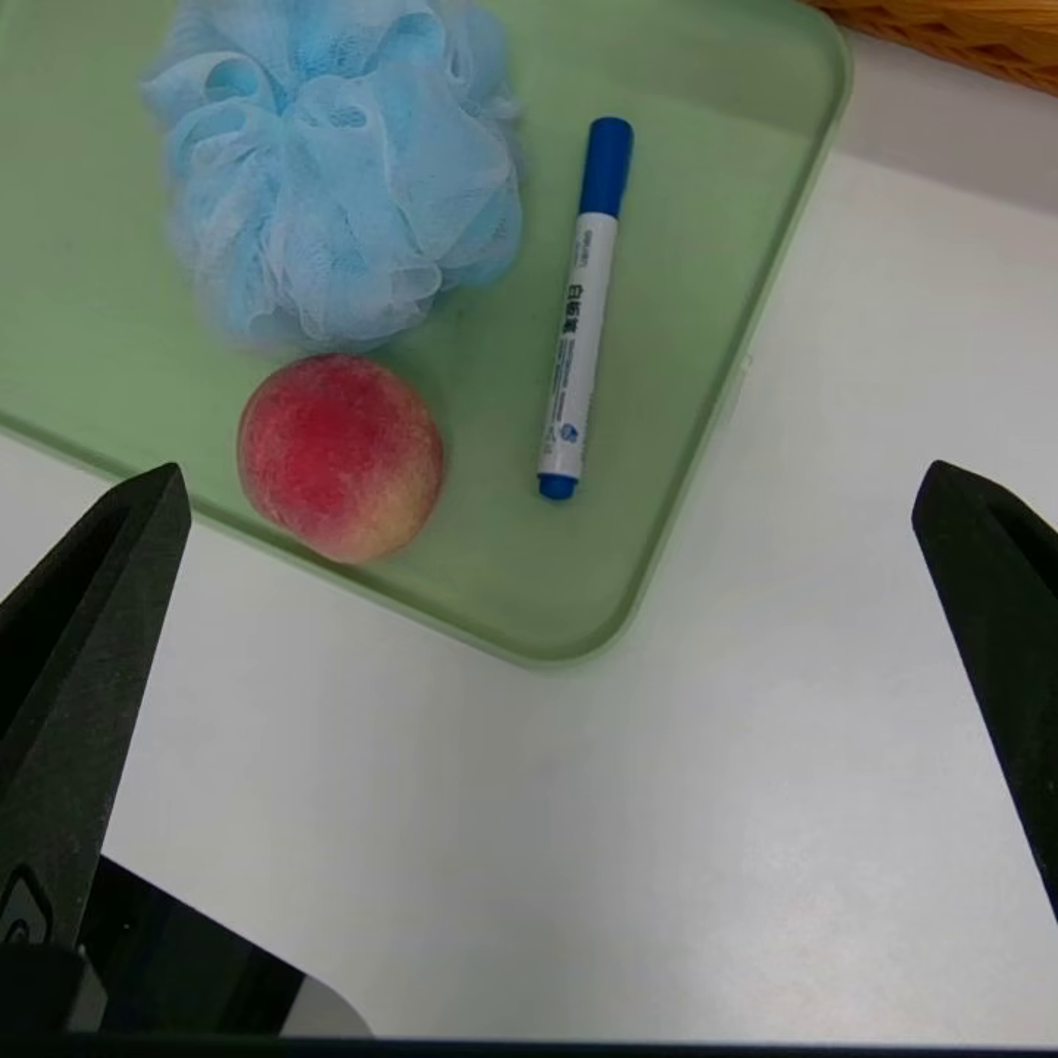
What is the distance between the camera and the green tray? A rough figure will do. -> 17 in.
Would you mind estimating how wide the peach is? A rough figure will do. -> 3 in.
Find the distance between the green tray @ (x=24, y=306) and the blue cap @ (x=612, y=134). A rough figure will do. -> 10 in.
